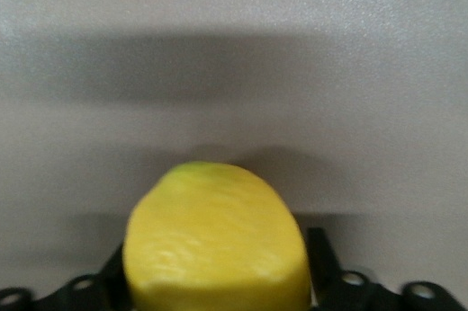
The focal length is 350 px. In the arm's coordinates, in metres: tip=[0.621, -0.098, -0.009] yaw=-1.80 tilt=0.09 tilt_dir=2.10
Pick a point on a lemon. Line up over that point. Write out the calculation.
Lemon: at (216, 255)
Going straight down, the gripper lands at: (228, 239)
Error right in the image ≈ 0.003 m
Error up in the image ≈ 0.025 m, after correcting for the viewing angle (in raw pixels, the point is below the landing spot)
Image right, in the arm's axes = (cos(yaw), sin(yaw)) = (cos(-1.80), sin(-1.80)) = (-0.227, -0.974)
Image up, in the arm's axes = (-sin(yaw), cos(yaw)) = (0.974, -0.227)
Move = error right × image right + error up × image up = 0.003 × (-0.227, -0.974) + 0.025 × (0.974, -0.227) = (0.024, -0.009) m
Goal = tip + move = (0.621, -0.098) + (0.024, -0.009) = (0.645, -0.107) m
Distance to move = √(0.024² + (-0.009)²) = 0.026 m
Lined up to begin with (within 0.02 m)? 0.026 ≥ 0.02, so no
